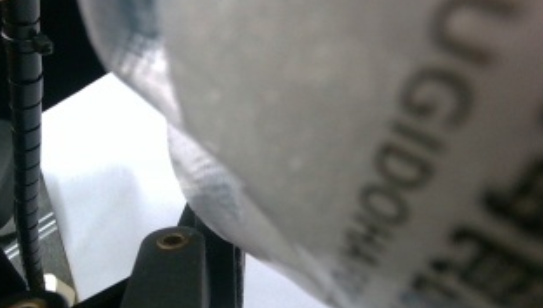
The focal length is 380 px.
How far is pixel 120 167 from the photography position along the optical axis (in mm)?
302

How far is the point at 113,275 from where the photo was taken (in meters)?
0.242

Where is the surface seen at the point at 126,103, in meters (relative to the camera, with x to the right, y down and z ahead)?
(-0.135, -0.047, 0.350)

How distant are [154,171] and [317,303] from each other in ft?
0.527

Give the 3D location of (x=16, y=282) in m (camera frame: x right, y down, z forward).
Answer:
(-0.184, 0.093, 0.265)

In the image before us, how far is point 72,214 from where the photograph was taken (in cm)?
28.6

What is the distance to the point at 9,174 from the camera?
0.653 ft

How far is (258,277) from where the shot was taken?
0.216 meters

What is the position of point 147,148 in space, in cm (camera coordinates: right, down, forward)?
(-10.2, -0.4, 30.7)

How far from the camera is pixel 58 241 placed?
28.0cm

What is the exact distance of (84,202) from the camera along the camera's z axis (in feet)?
0.952

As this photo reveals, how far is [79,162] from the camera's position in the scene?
32.0 cm

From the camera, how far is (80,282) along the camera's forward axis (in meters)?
0.247

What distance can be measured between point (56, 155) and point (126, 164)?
82 mm

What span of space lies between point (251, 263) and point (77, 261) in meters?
0.128
